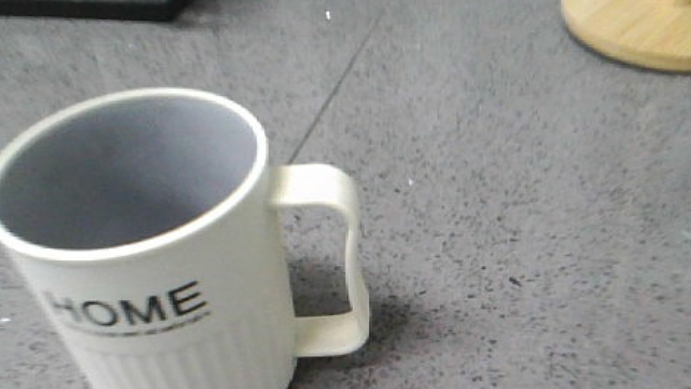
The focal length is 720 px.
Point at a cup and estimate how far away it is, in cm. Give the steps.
Pixel: (133, 204)
Edges: (98, 98), (288, 383)
Size in the image = √((288 - 98)² + (383 - 98)²) = 343 px
True size ≈ 11.2 cm
Depth = focal length × true size / size in the image = 720 × 11.2 / 343 = 23.5 cm
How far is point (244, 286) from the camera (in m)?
0.204
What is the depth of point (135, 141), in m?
0.232
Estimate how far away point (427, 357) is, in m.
0.267
